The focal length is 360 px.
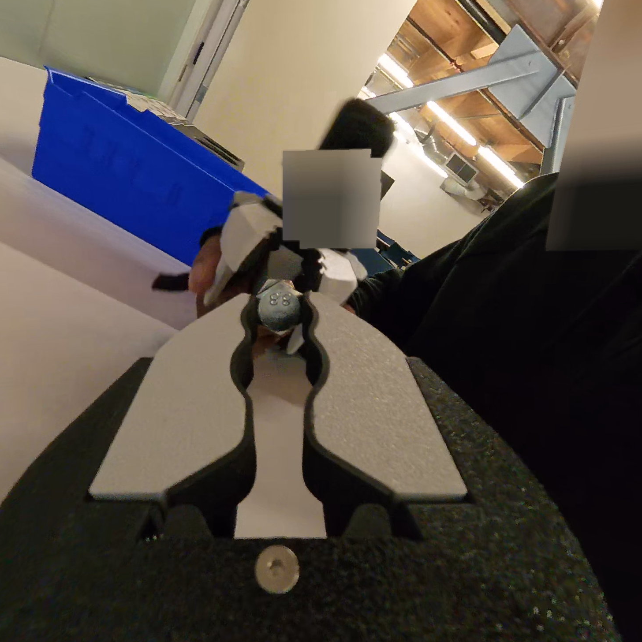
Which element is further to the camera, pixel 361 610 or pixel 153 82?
pixel 153 82

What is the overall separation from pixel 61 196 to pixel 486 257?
0.432 metres

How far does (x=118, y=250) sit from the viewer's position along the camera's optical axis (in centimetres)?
32.3

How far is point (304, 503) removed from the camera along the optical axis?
0.216 metres

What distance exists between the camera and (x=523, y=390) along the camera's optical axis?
11.08 inches

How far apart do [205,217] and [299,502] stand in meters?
0.294

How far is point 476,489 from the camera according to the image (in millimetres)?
68

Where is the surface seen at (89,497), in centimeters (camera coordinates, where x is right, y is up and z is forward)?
(-4.1, -3.1, 5.7)

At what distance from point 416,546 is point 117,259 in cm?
33.7

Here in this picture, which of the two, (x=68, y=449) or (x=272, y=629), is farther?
(x=68, y=449)

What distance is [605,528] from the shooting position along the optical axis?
20.4 cm

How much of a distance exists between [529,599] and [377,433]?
3.3 centimetres

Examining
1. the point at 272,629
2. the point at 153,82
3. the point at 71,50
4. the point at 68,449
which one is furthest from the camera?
the point at 153,82

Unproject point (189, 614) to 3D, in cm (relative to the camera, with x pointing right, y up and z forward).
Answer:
(-1.7, -3.8, 4.3)

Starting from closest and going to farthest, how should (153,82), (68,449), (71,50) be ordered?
(68,449) → (71,50) → (153,82)

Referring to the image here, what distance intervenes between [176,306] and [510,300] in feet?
0.958

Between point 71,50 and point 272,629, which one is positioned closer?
point 272,629

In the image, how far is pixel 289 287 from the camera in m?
0.126

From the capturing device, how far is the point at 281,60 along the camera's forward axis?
2.456 metres

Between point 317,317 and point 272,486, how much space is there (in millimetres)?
144

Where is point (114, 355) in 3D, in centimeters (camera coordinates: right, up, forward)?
(-13.3, -2.2, 21.2)

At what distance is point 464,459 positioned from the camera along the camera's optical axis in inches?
2.90

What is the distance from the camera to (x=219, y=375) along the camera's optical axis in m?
0.087
